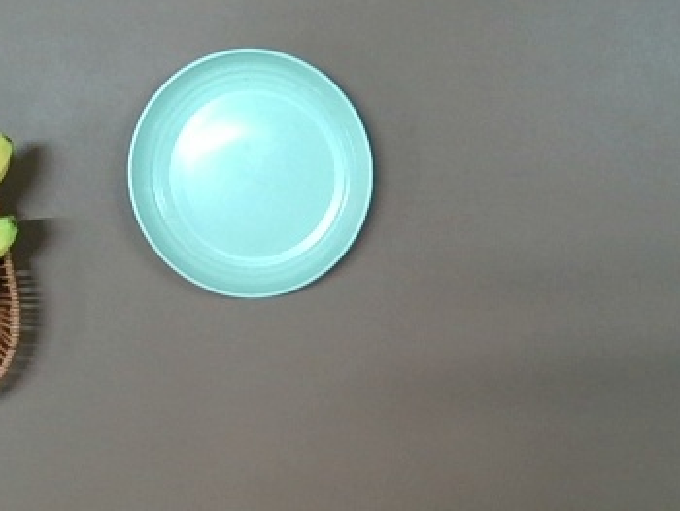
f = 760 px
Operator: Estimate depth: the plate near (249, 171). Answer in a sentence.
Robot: The photo places the plate near (249, 171) at a depth of 25.1 inches.
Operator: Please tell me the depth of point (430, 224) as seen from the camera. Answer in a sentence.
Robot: Seen from the camera, point (430, 224) lies at a depth of 25.7 inches.
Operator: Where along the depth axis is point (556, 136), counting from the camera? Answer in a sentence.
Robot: The distance from the camera to point (556, 136) is 25.6 inches.
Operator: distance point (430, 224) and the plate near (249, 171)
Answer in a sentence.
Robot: The direct distance between point (430, 224) and the plate near (249, 171) works out to 6.3 inches.
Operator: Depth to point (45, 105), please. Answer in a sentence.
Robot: The depth of point (45, 105) is 24.7 inches.
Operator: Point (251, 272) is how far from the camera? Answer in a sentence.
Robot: Seen from the camera, point (251, 272) lies at a depth of 25.1 inches.
